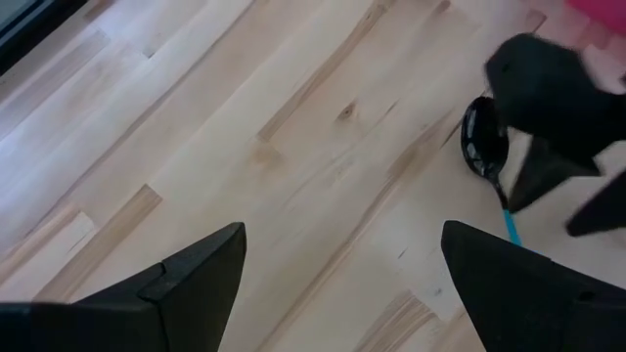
gap fingertips the dark bowl at (483,147): 0.201 meters
